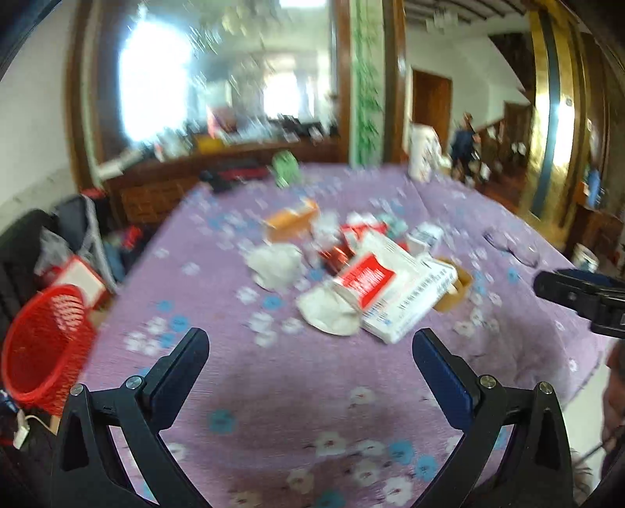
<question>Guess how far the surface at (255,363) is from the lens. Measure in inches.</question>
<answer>around 8.1 in</answer>
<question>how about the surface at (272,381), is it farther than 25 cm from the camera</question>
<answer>no</answer>
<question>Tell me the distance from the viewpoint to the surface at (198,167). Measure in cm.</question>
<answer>around 86.8 cm</answer>
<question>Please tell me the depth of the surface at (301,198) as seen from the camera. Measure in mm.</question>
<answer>around 550 mm</answer>
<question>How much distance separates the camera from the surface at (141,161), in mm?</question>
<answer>around 851 mm</answer>
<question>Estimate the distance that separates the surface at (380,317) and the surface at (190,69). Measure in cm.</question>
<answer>around 129.8 cm</answer>
